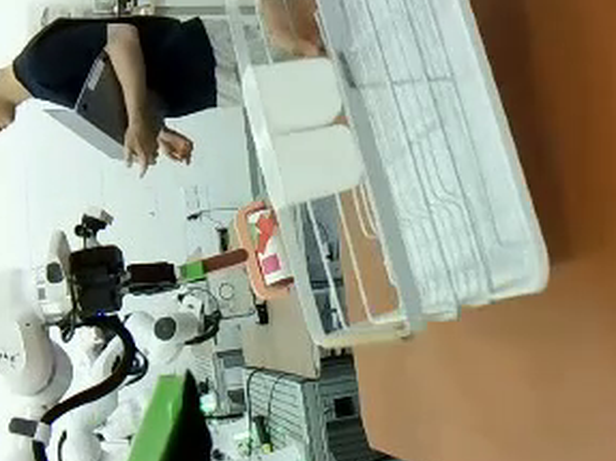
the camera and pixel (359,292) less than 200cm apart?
Yes.
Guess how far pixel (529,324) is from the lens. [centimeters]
78
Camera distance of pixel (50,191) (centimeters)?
359
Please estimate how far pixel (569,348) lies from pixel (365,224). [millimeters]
545
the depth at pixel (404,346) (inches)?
45
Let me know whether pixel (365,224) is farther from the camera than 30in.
Yes.
